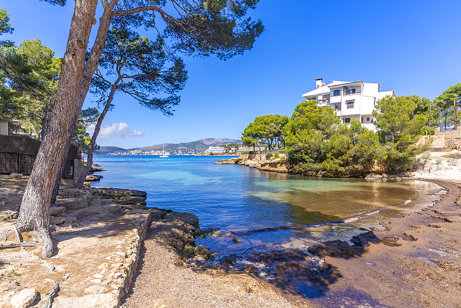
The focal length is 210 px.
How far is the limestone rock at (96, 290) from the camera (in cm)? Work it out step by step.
Edges: (85, 289), (107, 289)
Real size ≈ 30.2 cm
Size in pixels = 107 − 85 = 22 px
Depth = focal length × real size ÷ size in pixels = 210 × 30.2 ÷ 22 = 288.3 cm
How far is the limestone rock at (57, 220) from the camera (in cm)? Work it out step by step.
Edges: (49, 219), (65, 220)
Real size ≈ 40.9 cm
Size in pixels = √((65 − 49)² + (220 − 219)²) = 16 px
Depth = focal length × real size ÷ size in pixels = 210 × 40.9 ÷ 16 = 536.8 cm
